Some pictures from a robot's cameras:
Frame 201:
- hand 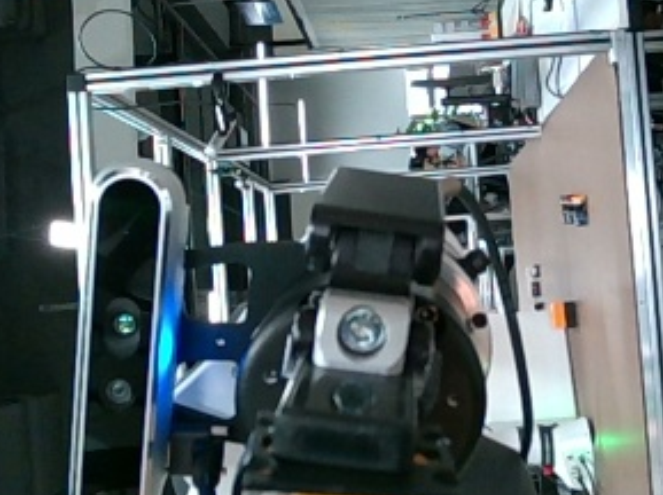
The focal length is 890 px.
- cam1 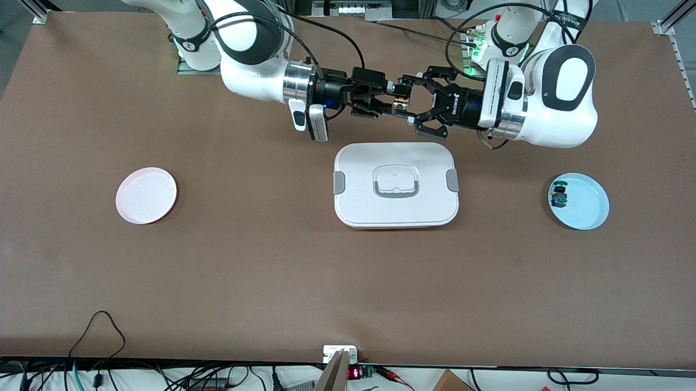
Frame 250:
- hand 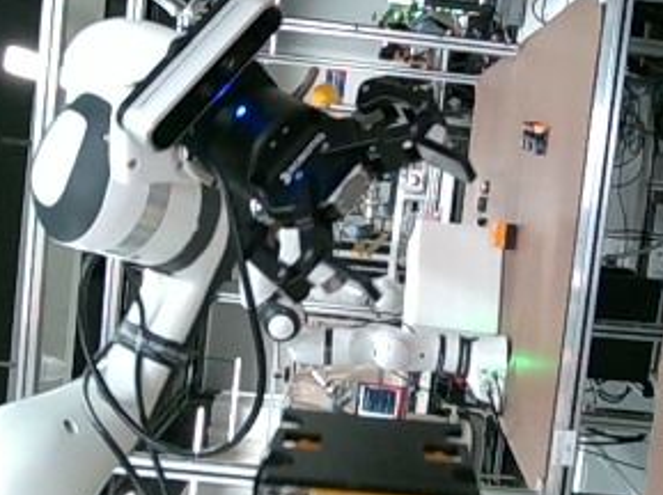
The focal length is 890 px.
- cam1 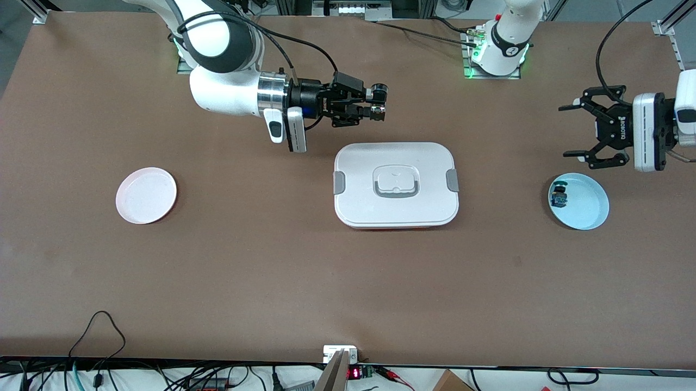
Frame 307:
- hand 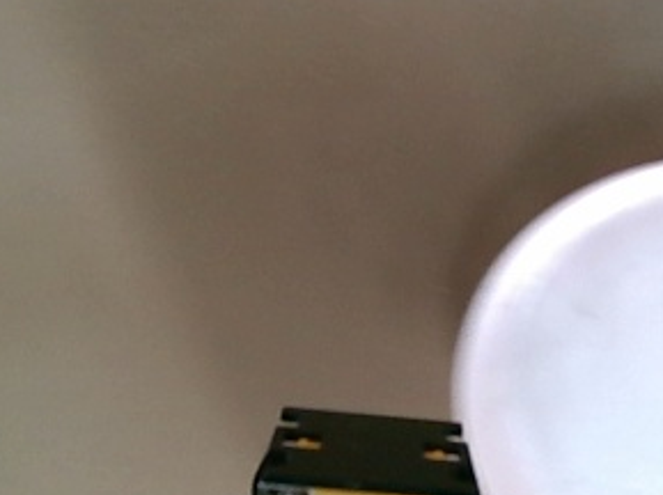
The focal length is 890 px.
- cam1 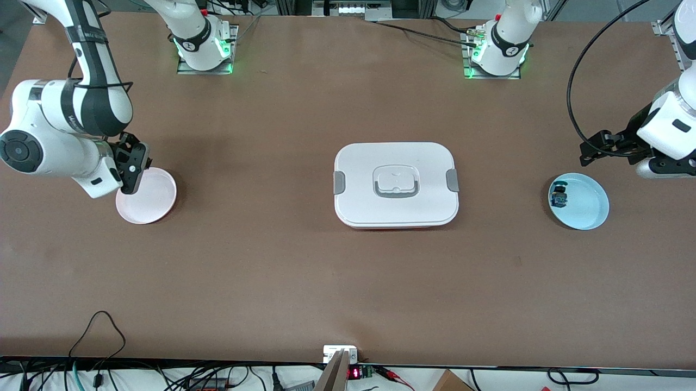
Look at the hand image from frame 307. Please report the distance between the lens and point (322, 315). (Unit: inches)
14.0 inches
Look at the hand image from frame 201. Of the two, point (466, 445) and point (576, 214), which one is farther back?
point (576, 214)
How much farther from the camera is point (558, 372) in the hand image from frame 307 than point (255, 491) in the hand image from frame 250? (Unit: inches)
6.8 inches
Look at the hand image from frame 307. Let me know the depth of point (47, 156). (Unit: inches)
15.4 inches
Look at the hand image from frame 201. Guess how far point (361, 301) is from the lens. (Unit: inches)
6.5 inches
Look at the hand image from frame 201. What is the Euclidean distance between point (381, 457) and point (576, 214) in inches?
96.0 inches
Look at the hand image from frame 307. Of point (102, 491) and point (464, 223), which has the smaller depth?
point (464, 223)
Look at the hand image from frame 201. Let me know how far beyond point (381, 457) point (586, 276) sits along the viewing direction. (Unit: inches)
90.3 inches
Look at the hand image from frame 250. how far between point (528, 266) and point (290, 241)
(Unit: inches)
80.6 inches
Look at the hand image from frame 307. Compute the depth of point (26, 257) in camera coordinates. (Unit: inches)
16.3 inches
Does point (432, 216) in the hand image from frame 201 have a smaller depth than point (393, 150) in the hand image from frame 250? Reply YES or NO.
YES
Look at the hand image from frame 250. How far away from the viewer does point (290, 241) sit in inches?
20.5 inches
